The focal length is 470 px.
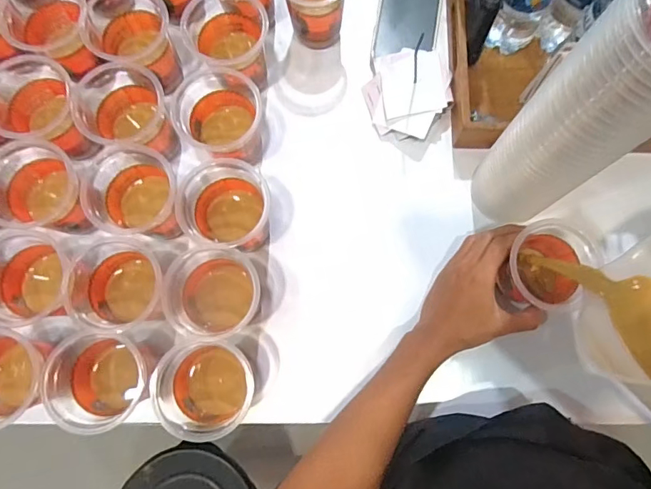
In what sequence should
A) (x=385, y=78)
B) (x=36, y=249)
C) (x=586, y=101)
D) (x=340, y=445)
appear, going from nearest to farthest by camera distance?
(x=586, y=101)
(x=340, y=445)
(x=36, y=249)
(x=385, y=78)

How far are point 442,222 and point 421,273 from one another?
0.221ft

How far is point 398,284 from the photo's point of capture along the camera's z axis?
555 mm

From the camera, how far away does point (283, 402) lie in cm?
53.3

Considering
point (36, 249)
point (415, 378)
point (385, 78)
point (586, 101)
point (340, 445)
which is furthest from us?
point (385, 78)

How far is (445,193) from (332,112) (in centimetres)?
17.5

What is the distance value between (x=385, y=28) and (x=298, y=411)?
0.488 m

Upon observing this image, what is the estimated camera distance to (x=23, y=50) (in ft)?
1.753

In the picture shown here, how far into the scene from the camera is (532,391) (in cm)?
53.5

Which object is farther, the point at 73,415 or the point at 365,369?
the point at 365,369

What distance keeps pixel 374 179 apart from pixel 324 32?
188 millimetres

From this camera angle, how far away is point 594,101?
35.8 centimetres

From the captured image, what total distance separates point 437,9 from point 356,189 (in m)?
0.274

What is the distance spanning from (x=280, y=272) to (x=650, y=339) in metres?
0.378

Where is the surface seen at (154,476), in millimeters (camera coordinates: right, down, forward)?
(-326, 445, 933)

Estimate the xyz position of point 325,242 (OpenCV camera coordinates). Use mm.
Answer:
(1, -2, 566)

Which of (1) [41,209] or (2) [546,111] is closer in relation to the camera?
(2) [546,111]

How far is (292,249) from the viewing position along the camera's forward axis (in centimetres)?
56.5

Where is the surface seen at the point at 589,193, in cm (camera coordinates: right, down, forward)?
(32.9, -6.3, 56.6)

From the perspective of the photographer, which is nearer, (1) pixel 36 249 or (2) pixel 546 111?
(2) pixel 546 111

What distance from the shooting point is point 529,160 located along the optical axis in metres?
0.430

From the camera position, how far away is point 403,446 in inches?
17.27

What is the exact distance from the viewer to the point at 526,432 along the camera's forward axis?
43.5 cm
